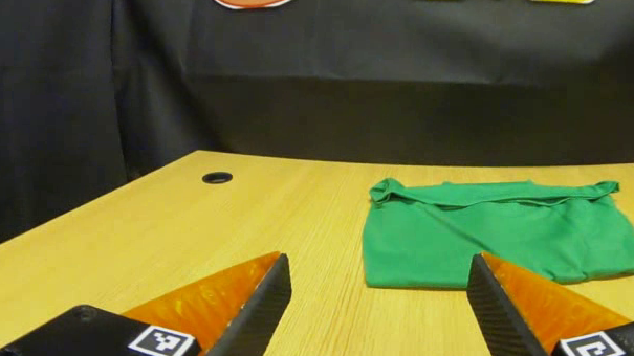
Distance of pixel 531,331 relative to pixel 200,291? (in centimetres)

About 9.9 centimetres.

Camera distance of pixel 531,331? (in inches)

About 2.8 inches.

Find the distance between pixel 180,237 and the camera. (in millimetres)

About 377 millimetres.

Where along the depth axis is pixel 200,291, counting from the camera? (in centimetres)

About 10.3 centimetres.

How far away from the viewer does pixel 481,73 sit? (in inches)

About 18.1 inches.

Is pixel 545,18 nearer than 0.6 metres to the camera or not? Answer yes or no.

Yes.

